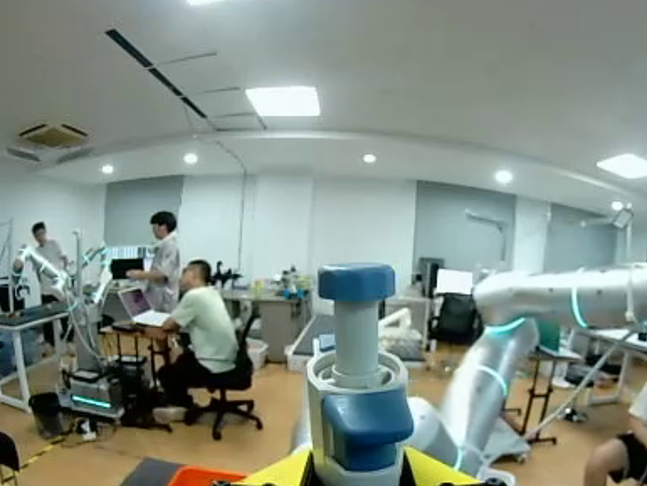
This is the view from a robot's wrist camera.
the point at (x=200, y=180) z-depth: 552.2 centimeters
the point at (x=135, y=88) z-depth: 254.0 centimeters
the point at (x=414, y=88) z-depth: 266.5 centimeters
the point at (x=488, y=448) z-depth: 182.4 centimeters
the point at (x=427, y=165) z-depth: 455.7 centimeters
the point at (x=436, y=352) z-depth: 452.7 centimeters
